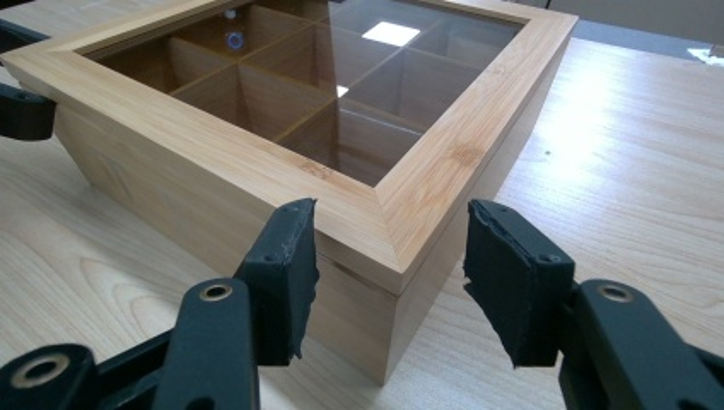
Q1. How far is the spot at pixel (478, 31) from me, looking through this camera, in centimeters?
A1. roughly 24.3 centimeters

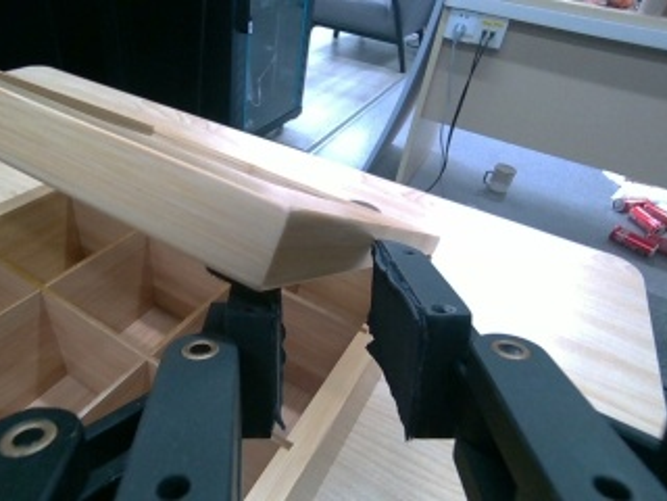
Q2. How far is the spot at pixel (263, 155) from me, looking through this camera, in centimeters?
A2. roughly 50.3 centimeters

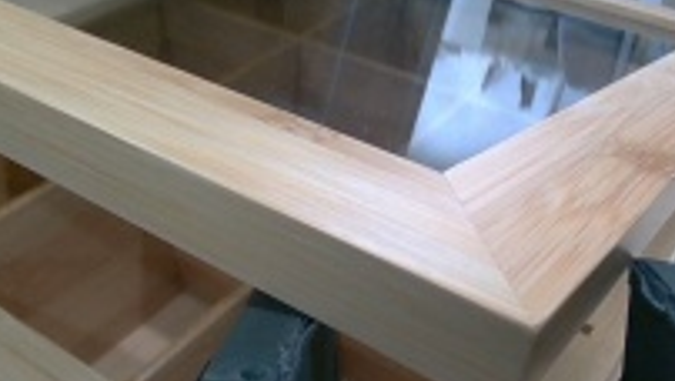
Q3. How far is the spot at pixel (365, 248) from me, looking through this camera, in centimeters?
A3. roughly 7.9 centimeters

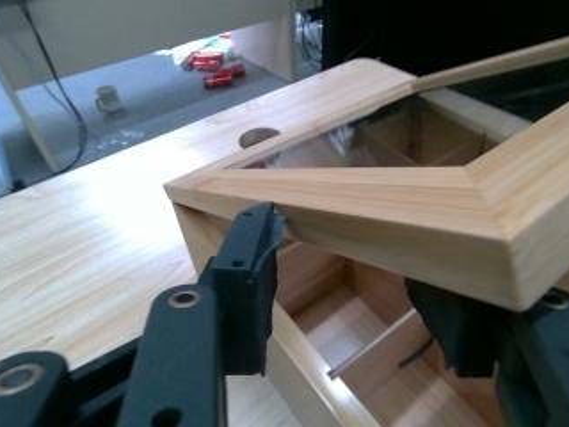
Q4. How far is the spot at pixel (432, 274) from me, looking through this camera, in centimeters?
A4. roughly 7.4 centimeters

